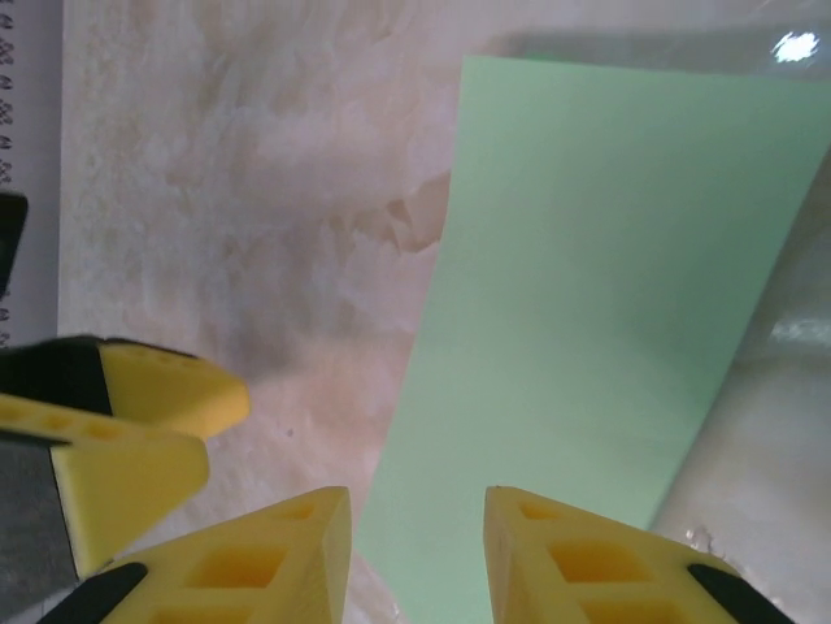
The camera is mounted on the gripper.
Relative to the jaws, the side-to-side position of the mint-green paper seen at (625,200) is 0.056 metres right.
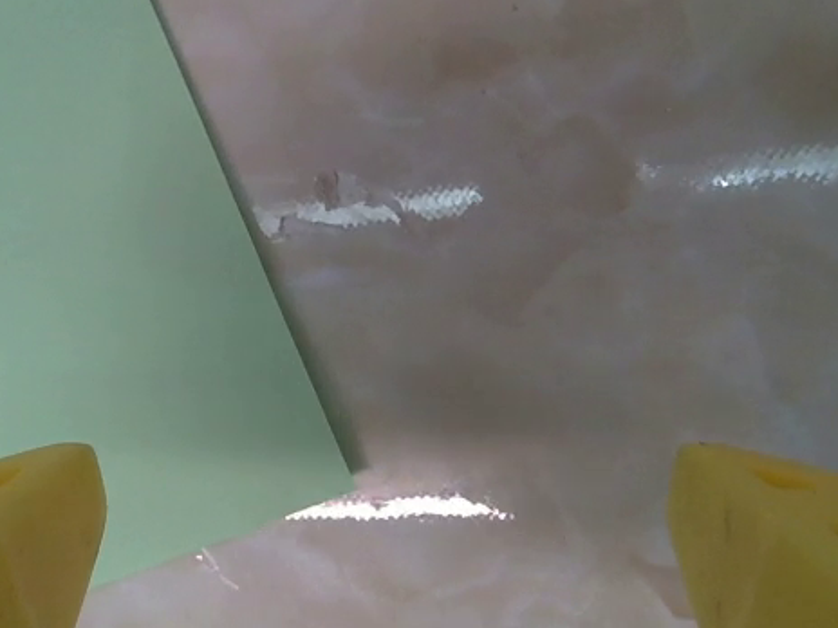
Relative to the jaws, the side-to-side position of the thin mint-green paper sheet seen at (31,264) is 0.073 metres left.
